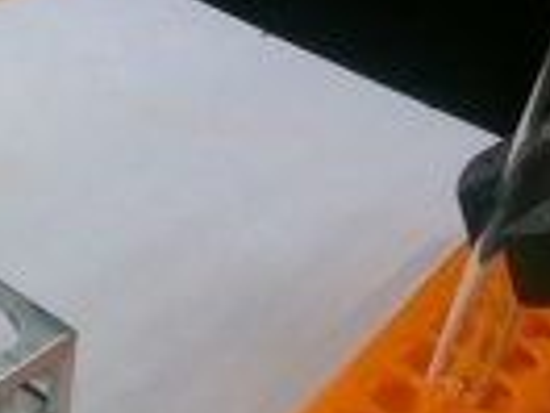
range to the spot at pixel 335,148: 49.2 centimeters
the spot at pixel 464,256 z distance from camera: 34.2 centimeters
distance from camera to the spot at pixel 539,219: 18.5 centimeters
dist the spot at pixel 335,148 to the spot at pixel 85,139: 13.3 centimeters
the spot at pixel 10,39 z-depth: 52.3 centimeters
the spot at pixel 110,227 distance to camera: 39.4 centimeters
the spot at pixel 85,139 distance from lens: 45.1 centimeters
the spot at pixel 97,152 depth from viewpoint: 44.3 centimeters
